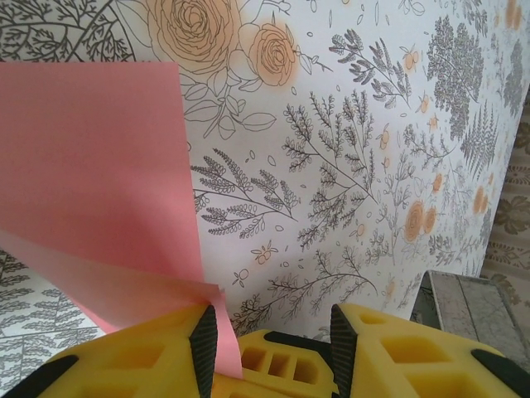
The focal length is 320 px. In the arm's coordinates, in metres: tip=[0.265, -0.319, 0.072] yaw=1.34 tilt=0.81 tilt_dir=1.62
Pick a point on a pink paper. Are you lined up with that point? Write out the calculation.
Pink paper: pixel (96, 177)
Spot straight below the gripper: (177, 262)
Error right in the picture ≈ -0.026 m
Error up in the picture ≈ 0.039 m
Picture right, in the arm's axes = (cos(yaw), sin(yaw)) = (cos(1.34), sin(1.34)) = (0.229, 0.973)
Picture up, in the arm's axes = (-sin(yaw), cos(yaw)) = (-0.973, 0.229)
Move = error right × picture right + error up × picture up = -0.026 × (0.229, 0.973) + 0.039 × (-0.973, 0.229) = (-0.044, -0.016) m
Target = tip + move = (0.265, -0.319) + (-0.044, -0.016) = (0.221, -0.335) m
Distance to move = √((-0.044)² + (-0.016)²) = 0.047 m
Lined up (within 0.02 m)? 0.047 ≥ 0.02, so no
